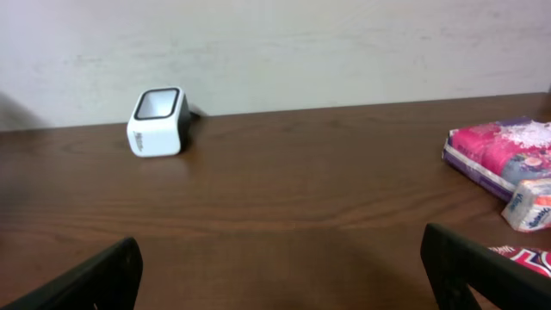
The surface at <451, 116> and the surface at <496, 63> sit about 14.9 cm from each other.
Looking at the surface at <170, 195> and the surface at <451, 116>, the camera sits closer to the surface at <170, 195>.
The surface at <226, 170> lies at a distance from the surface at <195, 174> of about 5.0 cm.
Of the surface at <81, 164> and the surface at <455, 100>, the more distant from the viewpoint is the surface at <455, 100>.
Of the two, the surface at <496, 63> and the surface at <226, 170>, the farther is the surface at <496, 63>.
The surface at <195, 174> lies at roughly 43.6 cm from the camera.
